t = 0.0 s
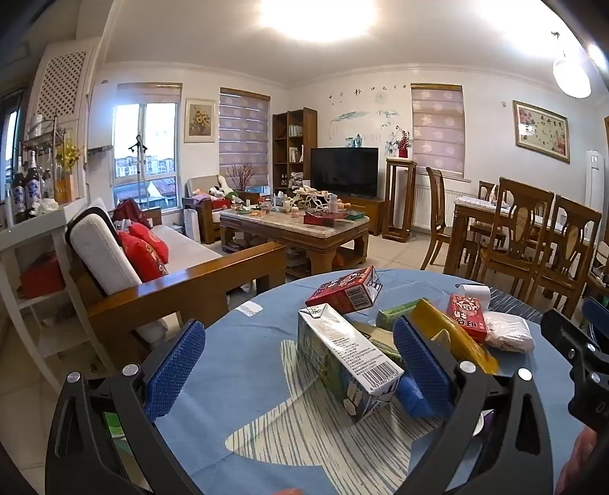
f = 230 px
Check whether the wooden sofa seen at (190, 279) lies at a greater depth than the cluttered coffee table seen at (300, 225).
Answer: no
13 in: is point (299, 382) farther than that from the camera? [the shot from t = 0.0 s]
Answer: no
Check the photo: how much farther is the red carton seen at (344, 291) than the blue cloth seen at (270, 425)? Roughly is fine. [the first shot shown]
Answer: approx. 4 in
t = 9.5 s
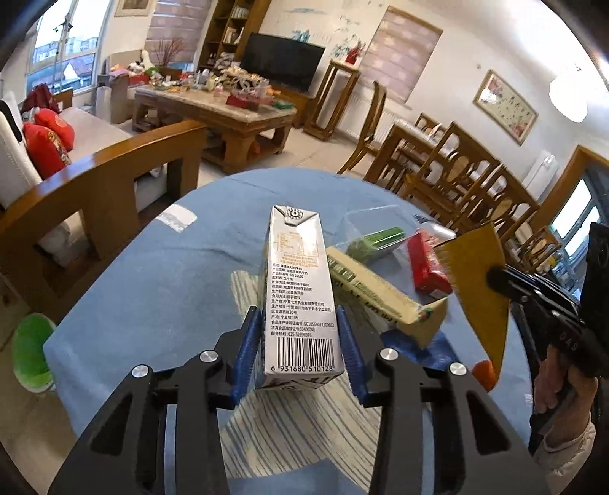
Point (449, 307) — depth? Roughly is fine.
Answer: approx. 10 in
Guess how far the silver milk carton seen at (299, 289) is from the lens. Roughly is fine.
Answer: approx. 5 in
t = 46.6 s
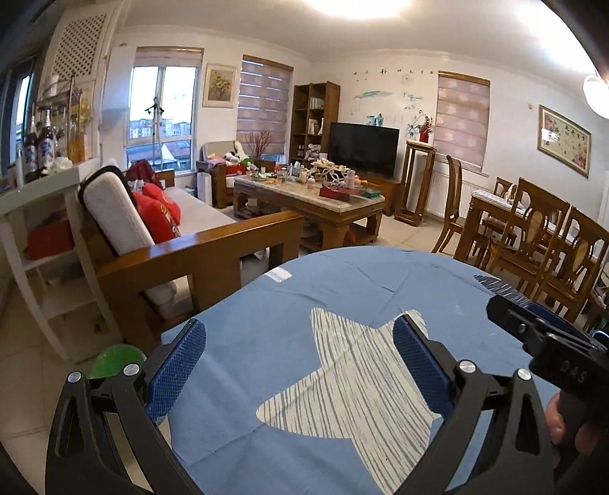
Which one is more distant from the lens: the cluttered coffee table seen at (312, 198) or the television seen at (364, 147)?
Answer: the television
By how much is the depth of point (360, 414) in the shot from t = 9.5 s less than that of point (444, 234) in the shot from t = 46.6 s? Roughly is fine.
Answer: 66 in
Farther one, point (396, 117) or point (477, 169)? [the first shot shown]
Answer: point (396, 117)
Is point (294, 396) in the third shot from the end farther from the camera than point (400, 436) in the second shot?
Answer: yes
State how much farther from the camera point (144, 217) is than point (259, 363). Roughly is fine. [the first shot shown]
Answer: approx. 76 in
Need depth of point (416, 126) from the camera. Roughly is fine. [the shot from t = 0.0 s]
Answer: approx. 110 in
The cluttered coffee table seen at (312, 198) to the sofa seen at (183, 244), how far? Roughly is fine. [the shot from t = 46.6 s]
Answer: approx. 49 in
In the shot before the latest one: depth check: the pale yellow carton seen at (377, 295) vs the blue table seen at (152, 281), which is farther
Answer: the pale yellow carton
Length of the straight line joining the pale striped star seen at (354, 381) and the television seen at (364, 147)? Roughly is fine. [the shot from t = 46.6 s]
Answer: approx. 141 in
